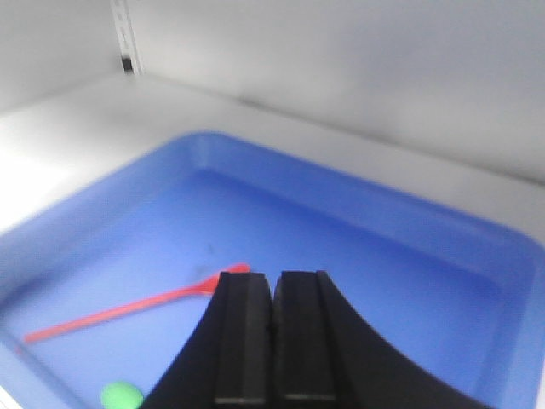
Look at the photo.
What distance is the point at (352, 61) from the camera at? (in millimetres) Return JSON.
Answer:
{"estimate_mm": 446}
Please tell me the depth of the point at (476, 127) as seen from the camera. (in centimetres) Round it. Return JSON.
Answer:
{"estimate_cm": 40}
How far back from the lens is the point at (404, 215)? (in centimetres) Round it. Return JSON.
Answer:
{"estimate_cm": 32}
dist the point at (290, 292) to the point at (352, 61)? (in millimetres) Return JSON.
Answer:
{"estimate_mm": 386}
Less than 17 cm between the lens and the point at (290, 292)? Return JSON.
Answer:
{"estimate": true}
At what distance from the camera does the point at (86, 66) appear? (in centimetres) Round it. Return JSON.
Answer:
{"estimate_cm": 61}
